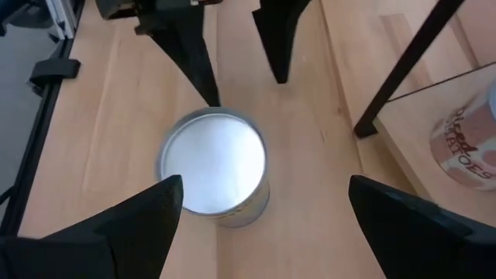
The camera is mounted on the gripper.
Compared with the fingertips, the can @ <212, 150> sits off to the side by 3.0 cm left.
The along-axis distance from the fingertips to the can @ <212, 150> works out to 4.5 cm.
